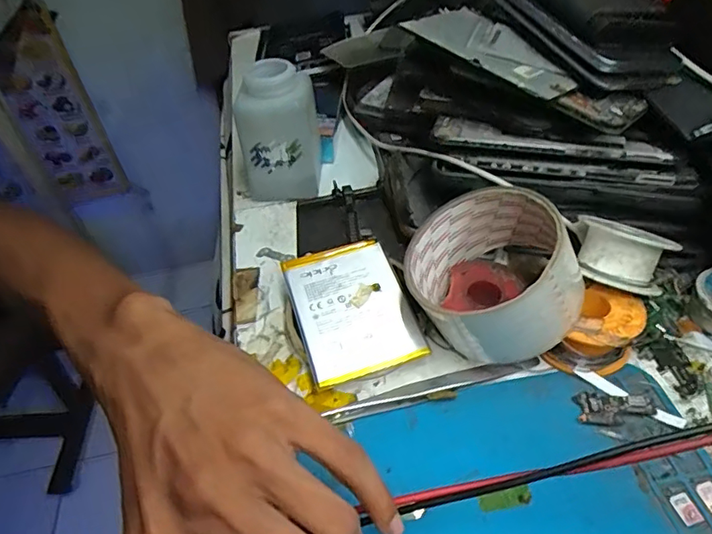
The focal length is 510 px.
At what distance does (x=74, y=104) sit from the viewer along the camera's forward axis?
1.353 m

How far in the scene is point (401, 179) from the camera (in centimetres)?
35.4

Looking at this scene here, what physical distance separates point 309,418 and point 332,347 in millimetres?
82

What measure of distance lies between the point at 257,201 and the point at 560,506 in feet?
0.957

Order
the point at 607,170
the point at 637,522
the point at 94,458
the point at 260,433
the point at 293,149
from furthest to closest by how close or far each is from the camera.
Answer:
the point at 94,458
the point at 293,149
the point at 607,170
the point at 637,522
the point at 260,433

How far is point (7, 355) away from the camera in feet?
2.857

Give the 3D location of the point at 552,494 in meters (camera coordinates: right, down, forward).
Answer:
(0.090, 0.104, 0.235)

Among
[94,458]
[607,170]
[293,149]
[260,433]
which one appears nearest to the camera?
[260,433]

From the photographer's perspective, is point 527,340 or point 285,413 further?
point 527,340

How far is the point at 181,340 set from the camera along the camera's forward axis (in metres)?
0.219

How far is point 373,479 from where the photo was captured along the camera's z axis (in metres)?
0.193

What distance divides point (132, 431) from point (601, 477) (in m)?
0.207

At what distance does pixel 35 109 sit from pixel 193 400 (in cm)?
145.8

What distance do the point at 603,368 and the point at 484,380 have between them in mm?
65

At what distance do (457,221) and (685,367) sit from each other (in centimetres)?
14.5

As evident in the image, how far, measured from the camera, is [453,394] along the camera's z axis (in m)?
0.270

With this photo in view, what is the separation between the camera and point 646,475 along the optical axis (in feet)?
0.779

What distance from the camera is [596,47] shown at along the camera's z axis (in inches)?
12.03

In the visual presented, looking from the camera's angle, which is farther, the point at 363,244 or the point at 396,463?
the point at 363,244

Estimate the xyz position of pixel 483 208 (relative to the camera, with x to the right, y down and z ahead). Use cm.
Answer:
(7.2, -3.3, 29.1)

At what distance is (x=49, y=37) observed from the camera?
1.287 m

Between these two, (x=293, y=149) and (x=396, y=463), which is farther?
(x=293, y=149)

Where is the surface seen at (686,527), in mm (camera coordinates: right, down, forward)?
(143, 113, 222)
